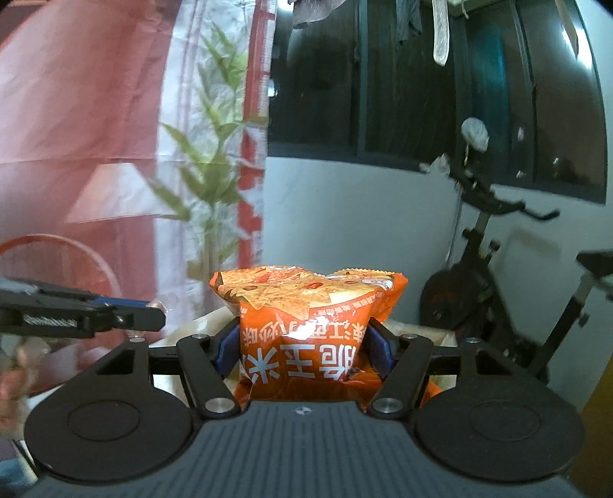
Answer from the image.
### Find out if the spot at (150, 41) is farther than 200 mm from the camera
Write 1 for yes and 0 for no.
1

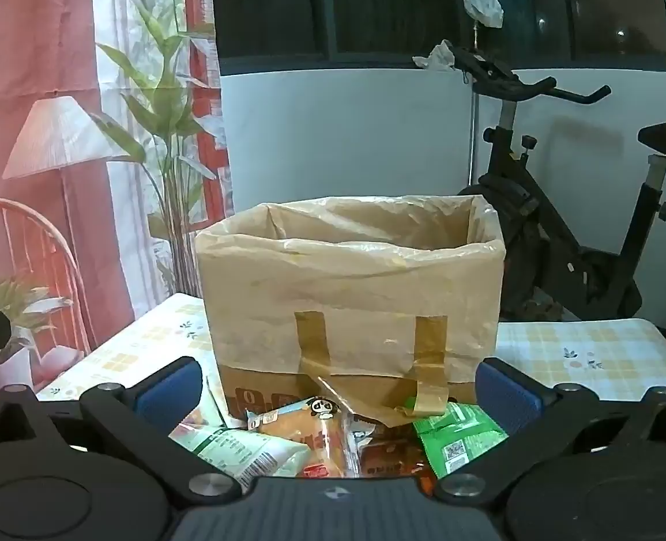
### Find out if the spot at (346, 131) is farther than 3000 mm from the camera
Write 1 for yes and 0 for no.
0

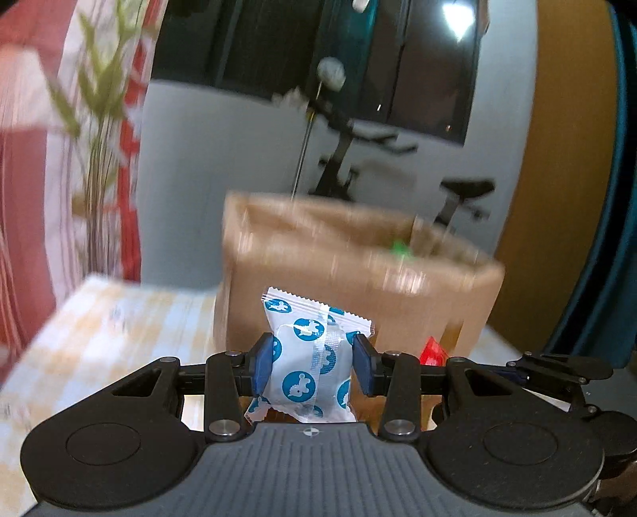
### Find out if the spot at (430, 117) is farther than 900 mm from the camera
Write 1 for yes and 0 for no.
1

